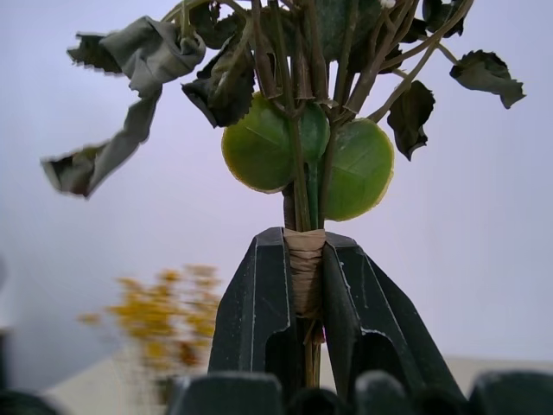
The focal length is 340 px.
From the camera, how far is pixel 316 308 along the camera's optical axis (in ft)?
0.284

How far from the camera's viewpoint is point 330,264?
82 mm

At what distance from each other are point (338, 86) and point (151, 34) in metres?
0.056

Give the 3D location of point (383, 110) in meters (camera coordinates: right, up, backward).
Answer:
(0.037, 0.032, -0.113)

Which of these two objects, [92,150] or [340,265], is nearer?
[340,265]

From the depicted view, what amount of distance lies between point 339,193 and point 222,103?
39 millimetres

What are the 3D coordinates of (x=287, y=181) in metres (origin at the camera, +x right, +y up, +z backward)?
(0.004, 0.007, -0.095)

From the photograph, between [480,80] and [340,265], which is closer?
[340,265]

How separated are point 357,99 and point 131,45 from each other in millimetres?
67

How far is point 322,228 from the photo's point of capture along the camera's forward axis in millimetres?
94

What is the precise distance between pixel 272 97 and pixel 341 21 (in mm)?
26

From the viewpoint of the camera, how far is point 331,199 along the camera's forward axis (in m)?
0.095

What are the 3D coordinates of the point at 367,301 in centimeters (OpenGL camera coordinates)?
(1.8, -1.9, -6.6)

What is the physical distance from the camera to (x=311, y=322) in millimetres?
86

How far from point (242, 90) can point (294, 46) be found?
17 millimetres

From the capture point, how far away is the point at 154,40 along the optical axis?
3.83 inches

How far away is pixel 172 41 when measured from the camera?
0.310 ft

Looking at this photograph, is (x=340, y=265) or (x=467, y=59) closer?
(x=340, y=265)

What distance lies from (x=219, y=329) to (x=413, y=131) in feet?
0.304

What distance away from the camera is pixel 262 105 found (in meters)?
0.092

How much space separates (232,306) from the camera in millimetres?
67
